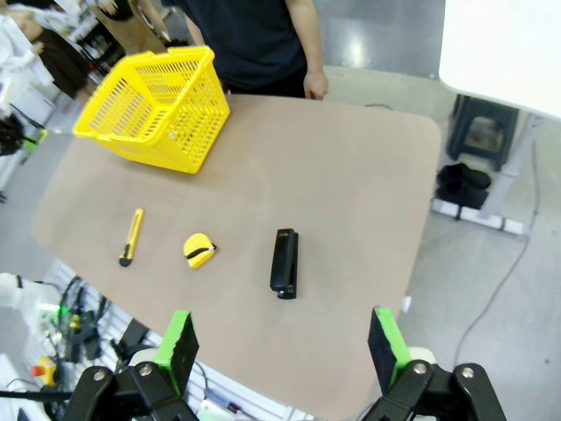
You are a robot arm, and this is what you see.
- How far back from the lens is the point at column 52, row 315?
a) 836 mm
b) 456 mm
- a
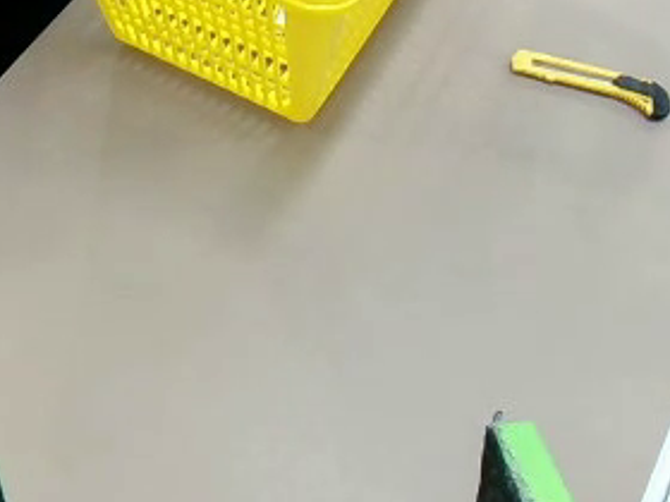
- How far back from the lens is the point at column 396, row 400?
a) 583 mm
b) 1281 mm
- a
